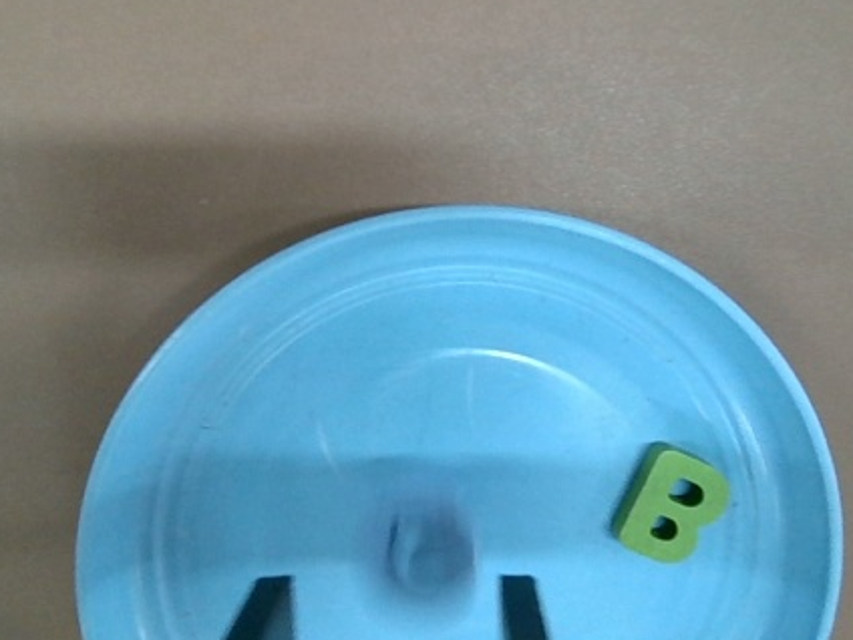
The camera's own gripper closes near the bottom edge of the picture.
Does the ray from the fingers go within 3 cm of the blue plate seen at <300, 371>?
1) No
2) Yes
1
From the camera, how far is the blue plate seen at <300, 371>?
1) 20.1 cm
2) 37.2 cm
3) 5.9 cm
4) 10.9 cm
1
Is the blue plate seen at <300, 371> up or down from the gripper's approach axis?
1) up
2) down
1
